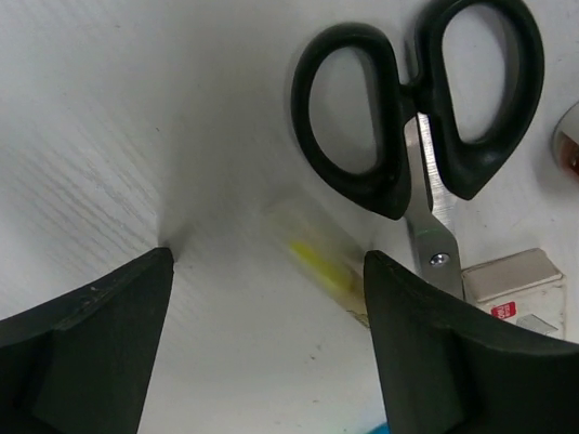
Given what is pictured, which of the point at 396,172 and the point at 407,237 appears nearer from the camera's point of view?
the point at 396,172

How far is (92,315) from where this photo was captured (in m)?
0.086

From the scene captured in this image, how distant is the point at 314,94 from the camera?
0.371 feet

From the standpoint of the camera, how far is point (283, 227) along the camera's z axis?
5.53 inches

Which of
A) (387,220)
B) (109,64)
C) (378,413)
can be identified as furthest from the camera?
(378,413)

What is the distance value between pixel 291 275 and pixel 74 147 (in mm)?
83

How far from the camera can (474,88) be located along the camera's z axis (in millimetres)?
114

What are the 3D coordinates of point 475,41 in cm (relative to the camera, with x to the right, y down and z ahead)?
(4.7, -4.5, 10.7)

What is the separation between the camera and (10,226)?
0.137m

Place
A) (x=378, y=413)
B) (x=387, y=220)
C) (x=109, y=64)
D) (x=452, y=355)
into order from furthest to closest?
(x=378, y=413), (x=387, y=220), (x=109, y=64), (x=452, y=355)

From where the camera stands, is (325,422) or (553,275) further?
(325,422)

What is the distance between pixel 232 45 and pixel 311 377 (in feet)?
0.491

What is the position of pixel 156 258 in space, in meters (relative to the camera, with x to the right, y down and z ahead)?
(-0.041, 0.013, 0.131)

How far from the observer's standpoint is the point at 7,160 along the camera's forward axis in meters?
0.122

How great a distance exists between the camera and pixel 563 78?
0.114 metres

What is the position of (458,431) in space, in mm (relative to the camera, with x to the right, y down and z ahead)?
(28, 36, 71)

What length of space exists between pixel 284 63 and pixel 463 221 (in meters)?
0.081

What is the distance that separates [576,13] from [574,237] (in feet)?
0.260

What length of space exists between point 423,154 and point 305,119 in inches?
1.42

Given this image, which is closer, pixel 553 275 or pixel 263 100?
pixel 263 100

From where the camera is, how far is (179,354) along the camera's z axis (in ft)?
0.597

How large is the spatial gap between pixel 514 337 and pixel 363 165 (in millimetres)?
66

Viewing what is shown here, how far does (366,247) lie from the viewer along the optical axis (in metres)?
0.148
